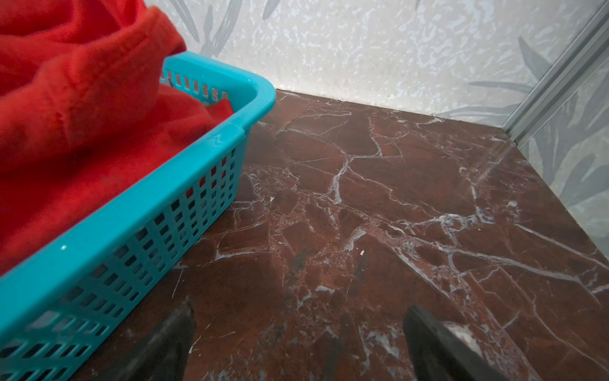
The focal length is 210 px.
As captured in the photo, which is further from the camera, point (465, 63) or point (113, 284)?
point (465, 63)

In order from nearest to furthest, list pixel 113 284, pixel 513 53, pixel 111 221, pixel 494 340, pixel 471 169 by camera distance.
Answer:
pixel 111 221 → pixel 113 284 → pixel 494 340 → pixel 471 169 → pixel 513 53

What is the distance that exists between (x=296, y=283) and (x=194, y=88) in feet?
0.594

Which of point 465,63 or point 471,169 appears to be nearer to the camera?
point 471,169

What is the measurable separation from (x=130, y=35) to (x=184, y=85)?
5.16 inches

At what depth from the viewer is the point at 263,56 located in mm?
401

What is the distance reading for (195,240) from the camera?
184 mm

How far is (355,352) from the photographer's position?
0.147 meters

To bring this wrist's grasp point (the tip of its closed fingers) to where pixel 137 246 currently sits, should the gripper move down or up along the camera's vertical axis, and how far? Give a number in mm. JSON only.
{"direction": "up", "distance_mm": 23}

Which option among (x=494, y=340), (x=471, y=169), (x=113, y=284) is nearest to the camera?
(x=113, y=284)

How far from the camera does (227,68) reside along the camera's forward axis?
17.2 cm

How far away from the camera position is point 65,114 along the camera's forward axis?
6.7cm

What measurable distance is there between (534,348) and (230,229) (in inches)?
9.88

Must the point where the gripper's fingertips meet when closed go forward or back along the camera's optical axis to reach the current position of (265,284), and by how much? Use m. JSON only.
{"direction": "forward", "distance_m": 0.076}

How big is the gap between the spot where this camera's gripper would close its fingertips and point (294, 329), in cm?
7.2

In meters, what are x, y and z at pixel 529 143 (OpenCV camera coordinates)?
(0.405, -0.078, 0.372)

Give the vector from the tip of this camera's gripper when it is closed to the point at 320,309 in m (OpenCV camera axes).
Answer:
(0.018, 0.033, 0.068)

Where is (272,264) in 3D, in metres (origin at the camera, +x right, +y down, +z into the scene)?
(-0.021, 0.058, 0.182)

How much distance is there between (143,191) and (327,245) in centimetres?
15.0

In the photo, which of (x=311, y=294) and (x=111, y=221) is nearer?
(x=111, y=221)

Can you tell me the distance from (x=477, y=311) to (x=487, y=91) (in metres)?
0.378

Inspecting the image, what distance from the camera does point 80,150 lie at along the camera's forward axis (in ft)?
0.282

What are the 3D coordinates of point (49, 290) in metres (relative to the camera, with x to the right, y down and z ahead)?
(-0.075, 0.028, 0.065)

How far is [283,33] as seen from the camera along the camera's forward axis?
0.372 metres

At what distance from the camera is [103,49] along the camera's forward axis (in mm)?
71

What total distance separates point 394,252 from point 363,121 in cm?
21.4

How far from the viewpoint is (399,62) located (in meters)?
0.371
